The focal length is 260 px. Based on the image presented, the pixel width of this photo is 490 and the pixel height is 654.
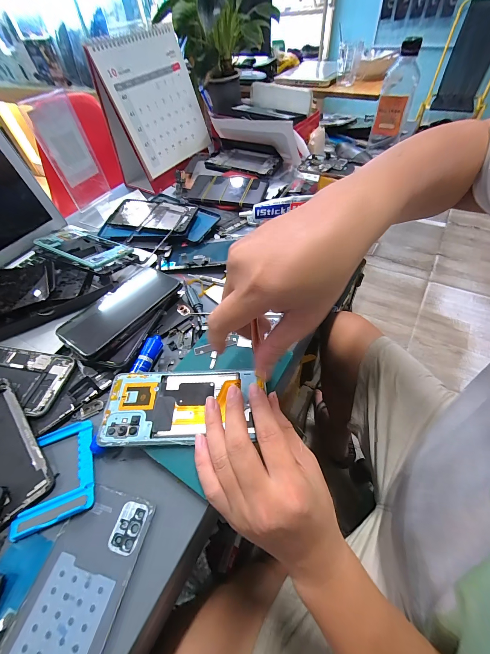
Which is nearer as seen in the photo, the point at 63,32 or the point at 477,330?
the point at 477,330

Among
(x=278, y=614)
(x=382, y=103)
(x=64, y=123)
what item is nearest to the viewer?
(x=278, y=614)

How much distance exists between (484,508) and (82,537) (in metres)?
0.34

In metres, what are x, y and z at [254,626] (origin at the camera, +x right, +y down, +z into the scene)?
(0.012, 0.381, 0.337)

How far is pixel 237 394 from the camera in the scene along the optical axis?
253 millimetres

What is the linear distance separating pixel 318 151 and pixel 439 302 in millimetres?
1021

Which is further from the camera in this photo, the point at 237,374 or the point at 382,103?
the point at 382,103

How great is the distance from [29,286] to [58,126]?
275 mm

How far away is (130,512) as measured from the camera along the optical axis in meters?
0.23

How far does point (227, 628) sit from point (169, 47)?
96.0 cm

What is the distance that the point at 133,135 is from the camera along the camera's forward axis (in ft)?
1.65

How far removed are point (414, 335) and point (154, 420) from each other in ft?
3.98

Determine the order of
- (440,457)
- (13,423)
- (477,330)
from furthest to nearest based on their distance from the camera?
(477,330), (440,457), (13,423)

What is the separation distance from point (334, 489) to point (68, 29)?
2634 mm

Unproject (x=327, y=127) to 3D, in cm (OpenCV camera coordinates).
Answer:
(19.6, -47.0, 62.5)

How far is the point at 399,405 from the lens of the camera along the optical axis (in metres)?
0.48

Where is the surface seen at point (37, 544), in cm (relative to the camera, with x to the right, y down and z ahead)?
(-17.4, 18.2, 22.2)

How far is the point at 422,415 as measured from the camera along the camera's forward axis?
0.46m

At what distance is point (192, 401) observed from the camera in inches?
10.41

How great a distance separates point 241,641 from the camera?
32.7 cm

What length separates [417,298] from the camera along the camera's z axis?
1289 millimetres

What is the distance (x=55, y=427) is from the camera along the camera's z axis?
276mm

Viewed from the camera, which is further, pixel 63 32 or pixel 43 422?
pixel 63 32
